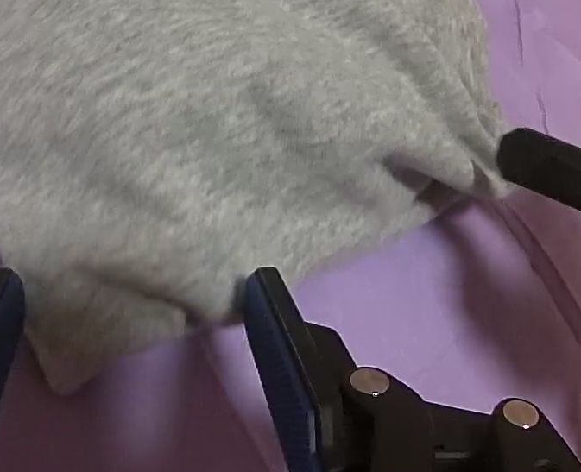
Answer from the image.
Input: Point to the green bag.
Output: I can't see the green bag here.
Input: Distance of the grey garment seen at (188,70) from camera < 58 millimeters? True or false?
Output: False.
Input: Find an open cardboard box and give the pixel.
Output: The camera can't see the open cardboard box from here.
